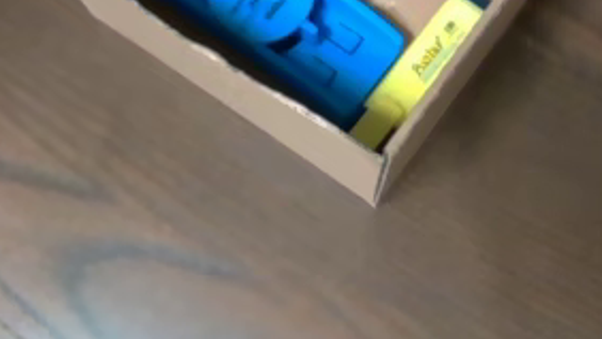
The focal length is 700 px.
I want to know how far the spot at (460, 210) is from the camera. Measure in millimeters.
The spot at (460, 210) sits about 358 millimeters away.
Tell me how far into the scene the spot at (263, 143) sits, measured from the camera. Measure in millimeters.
372 millimeters, roughly.
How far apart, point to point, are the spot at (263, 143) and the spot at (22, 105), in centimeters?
Roughly 13.9 centimeters in a straight line.
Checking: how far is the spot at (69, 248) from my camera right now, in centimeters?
36.3 centimeters.
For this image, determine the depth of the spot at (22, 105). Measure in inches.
Approximately 15.1 inches.
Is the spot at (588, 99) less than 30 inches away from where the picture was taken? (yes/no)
yes
